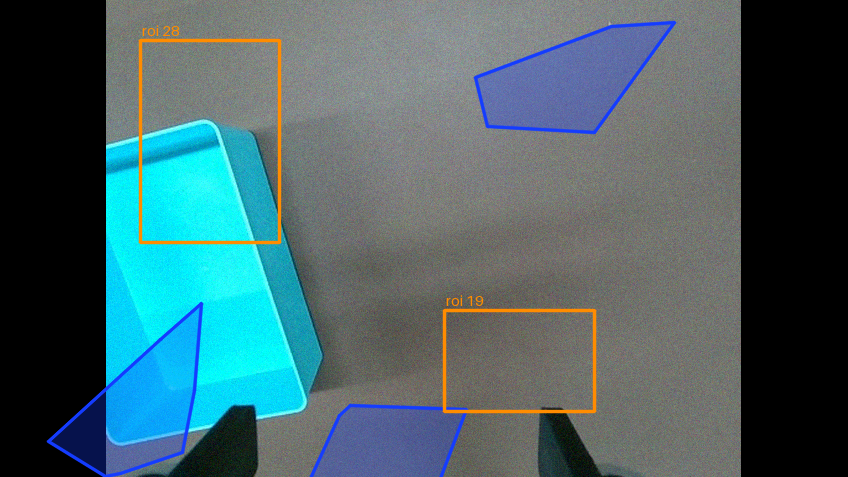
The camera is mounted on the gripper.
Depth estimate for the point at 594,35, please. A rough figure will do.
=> 51 centimeters
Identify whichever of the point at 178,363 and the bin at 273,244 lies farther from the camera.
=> the point at 178,363
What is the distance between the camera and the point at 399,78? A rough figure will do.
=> 54 centimeters
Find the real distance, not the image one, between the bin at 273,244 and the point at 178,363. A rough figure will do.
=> 24 centimeters
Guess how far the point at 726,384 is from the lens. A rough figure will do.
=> 59 centimeters
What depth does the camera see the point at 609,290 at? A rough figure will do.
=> 58 centimeters
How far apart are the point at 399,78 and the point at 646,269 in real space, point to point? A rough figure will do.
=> 36 centimeters
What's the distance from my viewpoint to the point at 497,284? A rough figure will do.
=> 58 centimeters
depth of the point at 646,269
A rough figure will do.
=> 57 centimeters
